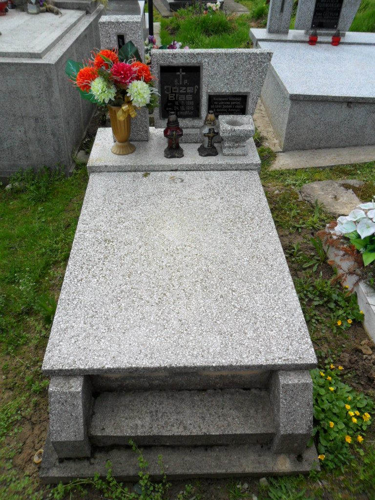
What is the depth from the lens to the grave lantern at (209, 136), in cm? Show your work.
Edges: (208, 111), (208, 156)
Physical size across the line of sight: about 25.0 cm
Apparent size = 156 - 111 = 45 px
Focal length: about 390 px
Distance = focal length * physical size / apparent size = 390 * 25.0 / 45 = 216.7 cm
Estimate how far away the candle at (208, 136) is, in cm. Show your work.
Edges: (209, 111), (208, 156)
Physical size across the line of sight: about 24.9 cm
Apparent size = sqrt((209 - 208)^2 + (156 - 111)^2) = 45 px
Distance = focal length * physical size / apparent size = 390 * 24.9 / 45 = 215.8 cm
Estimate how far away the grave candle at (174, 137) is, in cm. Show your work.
Edges: (172, 112), (174, 158)
Physical size across the line of sight: about 25.1 cm
Apparent size = sqrt((174 - 172)^2 + (158 - 112)^2) = 46 px
Distance = focal length * physical size / apparent size = 390 * 25.1 / 46 = 212.8 cm
